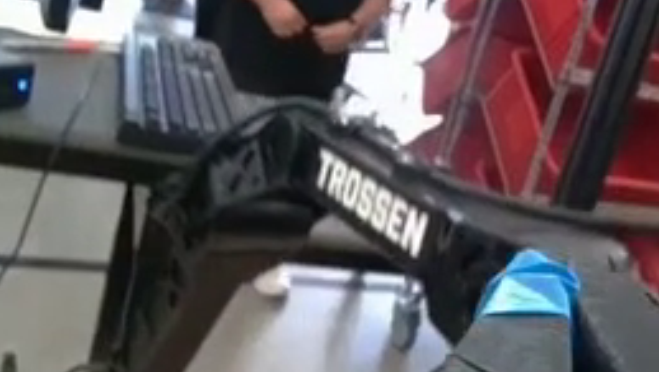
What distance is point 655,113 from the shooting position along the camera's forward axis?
7.454 feet

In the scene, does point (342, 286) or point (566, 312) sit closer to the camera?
point (566, 312)

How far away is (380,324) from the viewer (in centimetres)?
279.7

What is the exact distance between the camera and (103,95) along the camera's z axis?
1111 mm

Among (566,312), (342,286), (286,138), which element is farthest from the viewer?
(342,286)

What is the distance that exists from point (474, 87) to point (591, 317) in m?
2.513

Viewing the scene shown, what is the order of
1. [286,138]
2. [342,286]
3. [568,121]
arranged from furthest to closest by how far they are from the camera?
[342,286] > [568,121] > [286,138]

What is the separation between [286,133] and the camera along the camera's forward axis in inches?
18.44

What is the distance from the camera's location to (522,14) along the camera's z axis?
234.3 cm

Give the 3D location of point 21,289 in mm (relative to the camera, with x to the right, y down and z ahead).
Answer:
(-864, 292, 2601)

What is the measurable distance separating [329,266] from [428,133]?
1736 millimetres

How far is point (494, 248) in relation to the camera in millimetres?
327

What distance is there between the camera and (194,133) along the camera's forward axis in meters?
1.010

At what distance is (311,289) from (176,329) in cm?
237.2

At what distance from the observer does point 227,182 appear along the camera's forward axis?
0.495m

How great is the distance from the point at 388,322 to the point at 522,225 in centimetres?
251.6

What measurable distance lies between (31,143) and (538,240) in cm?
76.3

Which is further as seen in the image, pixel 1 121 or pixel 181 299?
pixel 1 121

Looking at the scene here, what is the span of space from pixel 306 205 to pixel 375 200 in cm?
11.2

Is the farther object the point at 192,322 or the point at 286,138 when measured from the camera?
the point at 192,322

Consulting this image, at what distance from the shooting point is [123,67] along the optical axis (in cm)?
120.2

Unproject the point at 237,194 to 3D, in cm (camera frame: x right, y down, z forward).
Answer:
(-4.9, 0.5, 48.9)

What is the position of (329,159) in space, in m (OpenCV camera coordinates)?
(0.002, -0.014, 0.440)
